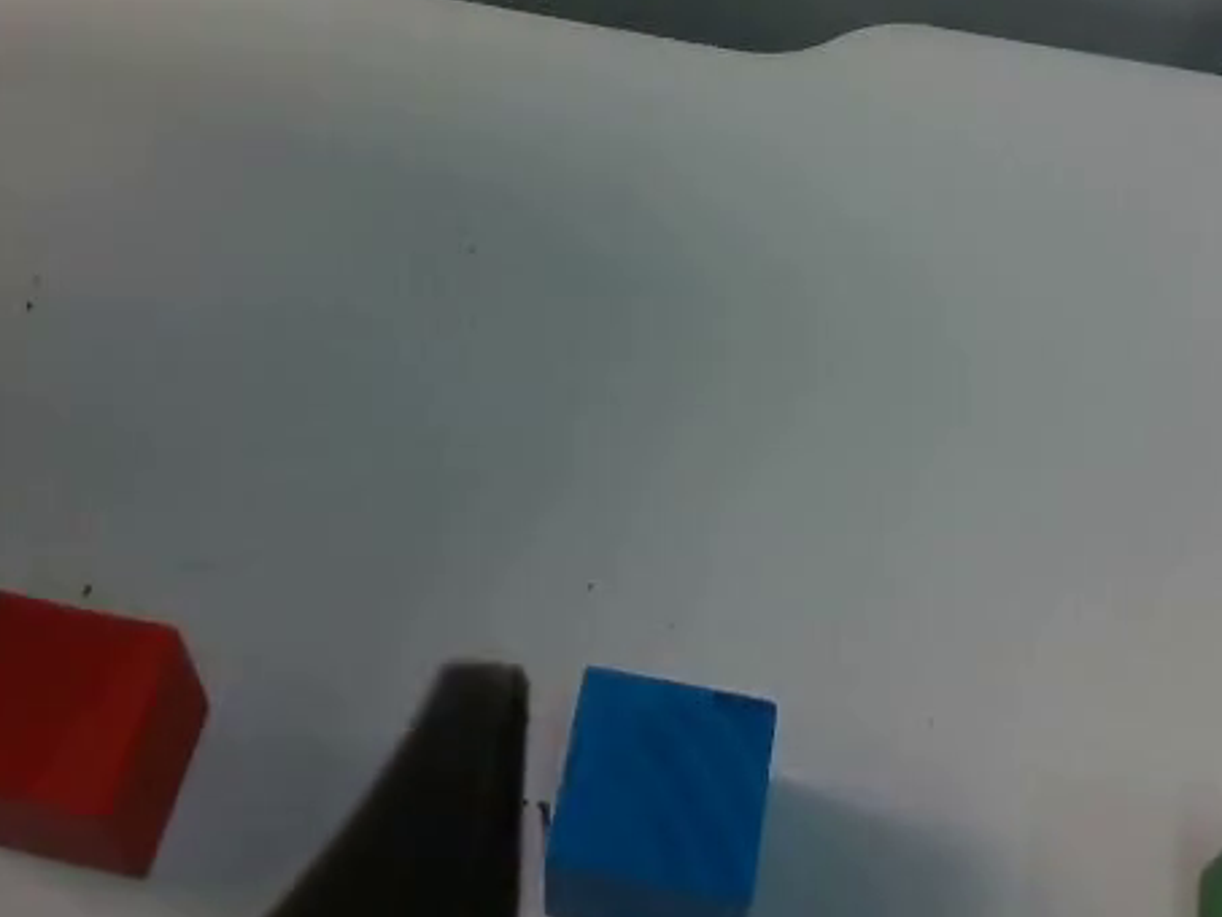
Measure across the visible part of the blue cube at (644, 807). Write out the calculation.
True size ~ 4.9 cm
Edge pixels: (557, 791), (761, 830)
Size in pixels = sqrt((761 - 557)**2 + (830 - 791)**2) = 208 px
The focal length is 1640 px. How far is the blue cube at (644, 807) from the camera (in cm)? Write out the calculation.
Distance = focal length * true size / size in pixels = 1640 * 4.9 / 208 = 38.6 cm
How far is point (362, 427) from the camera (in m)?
0.511
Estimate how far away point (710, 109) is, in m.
0.593
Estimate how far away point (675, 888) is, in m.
0.381
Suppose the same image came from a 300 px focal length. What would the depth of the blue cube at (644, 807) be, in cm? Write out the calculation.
Distance = focal length * true size / size in pixels = 300 * 4.9 / 208 = 7.1 cm
